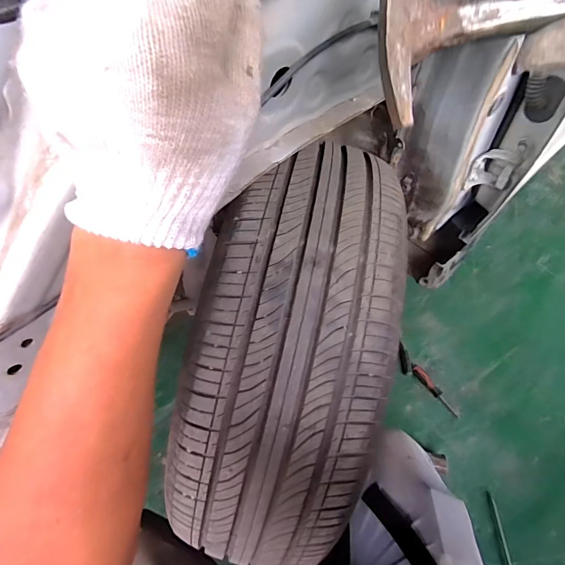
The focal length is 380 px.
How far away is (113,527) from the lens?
186 millimetres

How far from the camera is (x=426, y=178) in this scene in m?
0.713

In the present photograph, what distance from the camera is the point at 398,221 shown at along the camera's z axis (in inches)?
16.83

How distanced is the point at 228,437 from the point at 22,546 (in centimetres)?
21.2

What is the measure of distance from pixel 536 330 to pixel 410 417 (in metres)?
0.468

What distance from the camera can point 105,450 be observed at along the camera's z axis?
0.179 metres

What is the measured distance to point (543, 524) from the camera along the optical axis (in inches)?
32.37

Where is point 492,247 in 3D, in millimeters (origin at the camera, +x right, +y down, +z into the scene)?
(659, -112, 1240)

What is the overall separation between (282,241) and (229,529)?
31.2cm

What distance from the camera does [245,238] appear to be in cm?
39.4

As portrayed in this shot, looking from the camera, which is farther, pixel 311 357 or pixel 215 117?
pixel 311 357

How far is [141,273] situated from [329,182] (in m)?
0.319

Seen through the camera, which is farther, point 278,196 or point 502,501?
point 502,501

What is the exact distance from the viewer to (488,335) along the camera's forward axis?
42.84 inches

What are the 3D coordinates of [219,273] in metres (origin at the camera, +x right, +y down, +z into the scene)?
(-0.066, -0.010, 0.387)

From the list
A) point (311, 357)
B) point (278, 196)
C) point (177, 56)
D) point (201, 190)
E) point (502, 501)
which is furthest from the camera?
point (502, 501)

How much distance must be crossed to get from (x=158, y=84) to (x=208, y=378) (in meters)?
0.294

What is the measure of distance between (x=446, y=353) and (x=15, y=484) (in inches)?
40.34

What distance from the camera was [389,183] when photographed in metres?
0.475

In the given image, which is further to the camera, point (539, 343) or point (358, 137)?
point (539, 343)

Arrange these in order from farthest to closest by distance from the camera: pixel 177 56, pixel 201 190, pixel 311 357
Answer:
pixel 311 357
pixel 201 190
pixel 177 56

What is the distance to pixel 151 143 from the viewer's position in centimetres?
13.6

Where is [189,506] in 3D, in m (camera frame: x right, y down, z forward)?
(-0.099, 0.236, 0.406)
